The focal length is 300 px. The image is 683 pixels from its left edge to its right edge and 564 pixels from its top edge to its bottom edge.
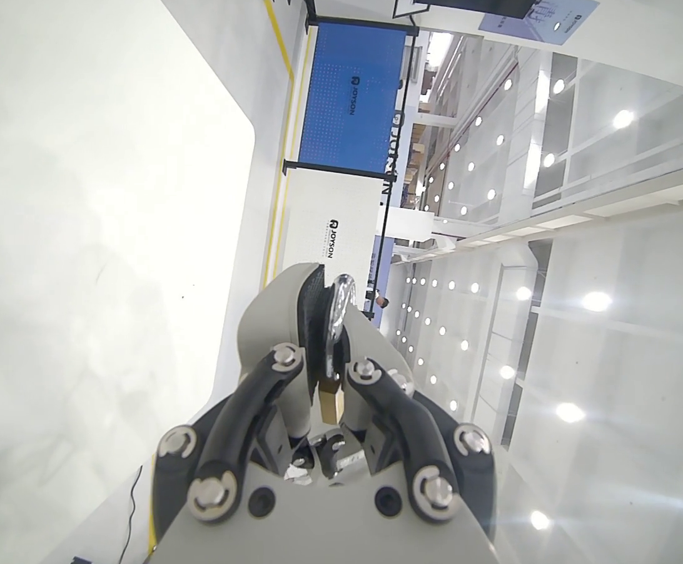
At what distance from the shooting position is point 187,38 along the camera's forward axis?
34.7 cm

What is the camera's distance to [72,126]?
0.231 metres

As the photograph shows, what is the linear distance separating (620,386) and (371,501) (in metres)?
4.475

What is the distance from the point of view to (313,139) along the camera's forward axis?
10.118 ft

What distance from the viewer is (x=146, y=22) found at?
0.924 ft

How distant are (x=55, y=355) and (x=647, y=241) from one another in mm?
4750

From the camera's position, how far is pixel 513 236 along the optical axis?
477.4cm

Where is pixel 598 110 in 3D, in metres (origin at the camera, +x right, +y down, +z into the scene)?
(3.093, -2.063, 3.520)

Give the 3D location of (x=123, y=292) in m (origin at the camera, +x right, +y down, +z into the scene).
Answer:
(-0.247, 0.012, 0.325)

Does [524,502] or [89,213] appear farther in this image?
[524,502]

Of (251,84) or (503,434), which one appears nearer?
(251,84)

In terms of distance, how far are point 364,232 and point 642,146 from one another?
314.2cm

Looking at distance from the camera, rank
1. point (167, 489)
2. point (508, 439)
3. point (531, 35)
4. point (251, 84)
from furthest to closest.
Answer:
point (508, 439) → point (531, 35) → point (251, 84) → point (167, 489)

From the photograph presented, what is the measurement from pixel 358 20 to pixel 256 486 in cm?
374.0

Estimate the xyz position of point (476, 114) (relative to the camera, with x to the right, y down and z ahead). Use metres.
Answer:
(2.389, -2.947, 5.358)

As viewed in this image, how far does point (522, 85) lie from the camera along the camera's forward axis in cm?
434.1

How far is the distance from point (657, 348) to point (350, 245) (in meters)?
3.320

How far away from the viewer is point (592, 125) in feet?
11.821

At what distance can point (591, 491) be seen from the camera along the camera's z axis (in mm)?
3117

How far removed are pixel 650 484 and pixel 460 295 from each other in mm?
3794

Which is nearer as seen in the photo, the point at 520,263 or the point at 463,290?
the point at 520,263

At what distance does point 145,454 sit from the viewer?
42.4 centimetres

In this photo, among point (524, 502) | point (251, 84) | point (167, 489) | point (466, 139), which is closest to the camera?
point (167, 489)
